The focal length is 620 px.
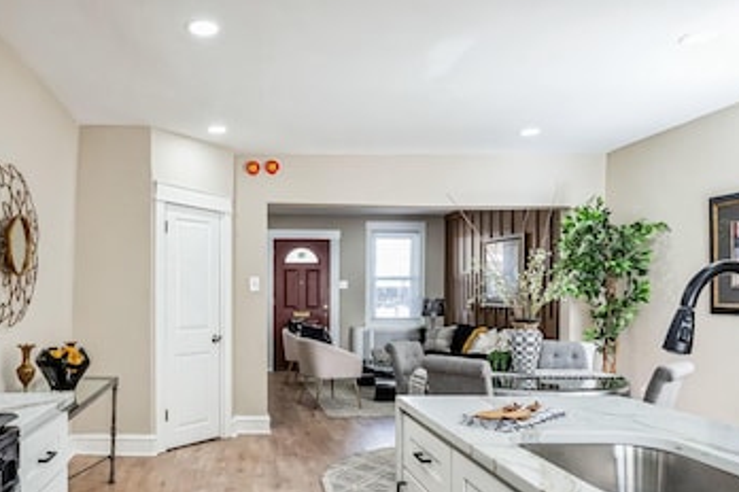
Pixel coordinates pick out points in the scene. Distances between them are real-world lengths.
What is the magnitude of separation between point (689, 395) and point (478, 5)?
11.4ft

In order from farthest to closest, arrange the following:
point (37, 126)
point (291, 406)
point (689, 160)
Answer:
1. point (291, 406)
2. point (689, 160)
3. point (37, 126)

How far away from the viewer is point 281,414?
6.12 meters

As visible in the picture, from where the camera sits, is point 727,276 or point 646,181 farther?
point 646,181

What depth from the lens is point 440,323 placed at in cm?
870

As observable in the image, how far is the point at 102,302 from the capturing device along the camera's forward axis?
435cm

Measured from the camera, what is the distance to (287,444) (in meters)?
4.95

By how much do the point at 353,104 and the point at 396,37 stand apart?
1.11 meters

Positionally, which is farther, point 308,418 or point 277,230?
point 277,230

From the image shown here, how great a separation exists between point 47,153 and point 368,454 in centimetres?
318

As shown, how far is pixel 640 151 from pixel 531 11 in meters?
3.05

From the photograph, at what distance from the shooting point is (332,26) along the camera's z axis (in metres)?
3.05

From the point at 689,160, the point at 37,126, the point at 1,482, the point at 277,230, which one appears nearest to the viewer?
the point at 1,482

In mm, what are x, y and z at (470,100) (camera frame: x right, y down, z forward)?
(627, -951, 4334)

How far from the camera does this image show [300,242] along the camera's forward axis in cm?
918

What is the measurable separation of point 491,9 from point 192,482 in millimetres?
3213

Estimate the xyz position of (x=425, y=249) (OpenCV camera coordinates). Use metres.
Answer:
(0.75, 0.07, 9.24)

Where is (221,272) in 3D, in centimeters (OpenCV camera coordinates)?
(-127, 23, 514)

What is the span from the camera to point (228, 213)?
5.28m

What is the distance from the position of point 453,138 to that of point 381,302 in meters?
4.09

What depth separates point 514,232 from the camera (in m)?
7.44

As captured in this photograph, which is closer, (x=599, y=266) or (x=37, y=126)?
(x=37, y=126)

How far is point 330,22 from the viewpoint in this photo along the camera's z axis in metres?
3.00
